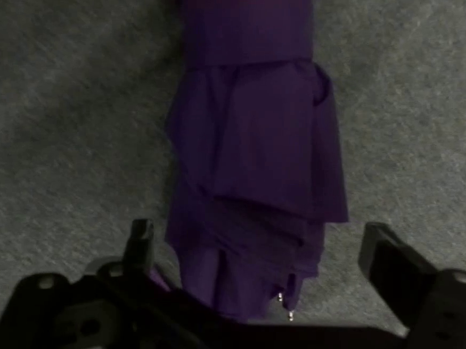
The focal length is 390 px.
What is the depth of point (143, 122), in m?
0.174
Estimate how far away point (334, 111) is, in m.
0.144
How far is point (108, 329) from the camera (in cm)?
11.6
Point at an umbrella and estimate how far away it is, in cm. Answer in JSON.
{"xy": [253, 132], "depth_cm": 12.5}
